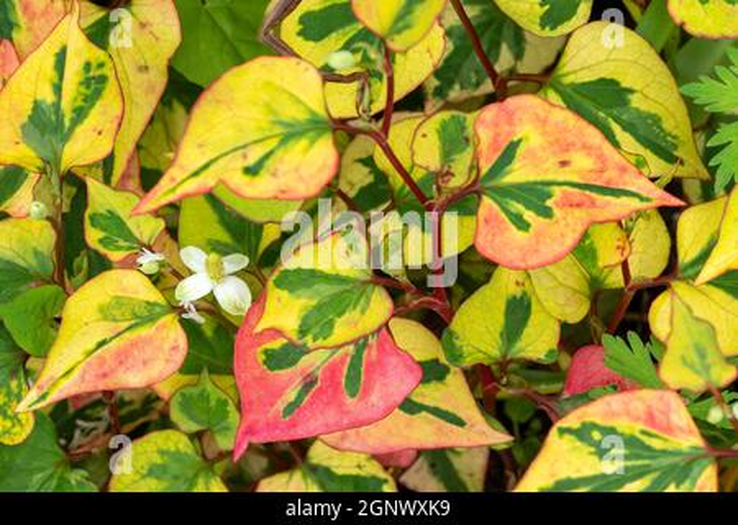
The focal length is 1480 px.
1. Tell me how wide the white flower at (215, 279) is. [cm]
Around 2.3 cm.
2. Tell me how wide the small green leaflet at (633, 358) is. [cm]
Around 1.2 cm.
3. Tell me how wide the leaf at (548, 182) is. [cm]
Around 4.9 cm.
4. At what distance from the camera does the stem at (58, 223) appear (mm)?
Around 427 mm.
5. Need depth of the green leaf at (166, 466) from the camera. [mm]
Around 431 mm.
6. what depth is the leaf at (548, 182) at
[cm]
Around 36.1 cm.
